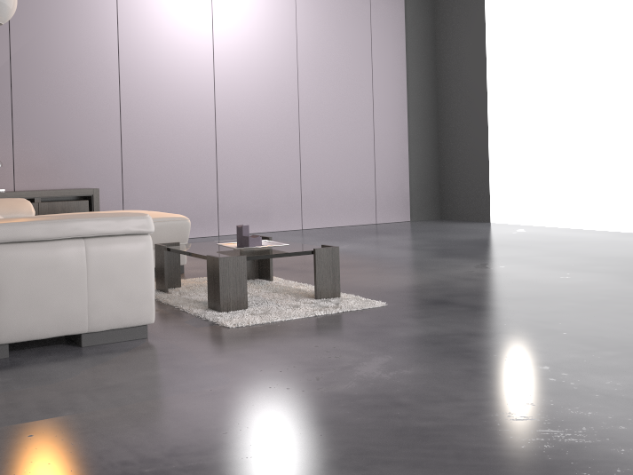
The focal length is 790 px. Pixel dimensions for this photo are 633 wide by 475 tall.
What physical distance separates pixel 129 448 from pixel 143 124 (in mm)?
5893

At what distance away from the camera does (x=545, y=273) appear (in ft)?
16.3

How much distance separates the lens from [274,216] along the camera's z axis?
27.7 feet

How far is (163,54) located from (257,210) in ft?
6.22

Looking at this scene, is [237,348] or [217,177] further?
[217,177]

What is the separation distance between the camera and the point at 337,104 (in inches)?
345

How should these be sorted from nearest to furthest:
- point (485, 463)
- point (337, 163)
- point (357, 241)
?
point (485, 463) < point (357, 241) < point (337, 163)

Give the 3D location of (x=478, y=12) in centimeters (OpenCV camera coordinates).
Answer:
(184, -256, 882)

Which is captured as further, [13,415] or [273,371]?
[273,371]

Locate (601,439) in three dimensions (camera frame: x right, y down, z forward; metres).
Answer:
(0.73, 0.51, 2.09)

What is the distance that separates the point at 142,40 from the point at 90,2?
0.60 metres

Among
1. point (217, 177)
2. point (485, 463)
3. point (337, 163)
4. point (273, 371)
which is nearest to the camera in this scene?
point (485, 463)

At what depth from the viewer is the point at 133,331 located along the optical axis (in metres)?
3.36

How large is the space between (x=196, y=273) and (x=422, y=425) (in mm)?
3338

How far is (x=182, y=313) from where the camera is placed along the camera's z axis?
3930mm

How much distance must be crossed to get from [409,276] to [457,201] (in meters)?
4.59

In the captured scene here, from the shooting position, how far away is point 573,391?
2494 millimetres

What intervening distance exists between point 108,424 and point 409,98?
7574 mm

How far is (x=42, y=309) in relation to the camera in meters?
3.12

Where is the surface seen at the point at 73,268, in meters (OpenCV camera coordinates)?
(-0.98, 0.12, 3.17)

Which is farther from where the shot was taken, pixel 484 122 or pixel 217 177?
pixel 484 122

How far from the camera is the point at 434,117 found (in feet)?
31.3

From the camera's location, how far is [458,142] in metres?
9.29
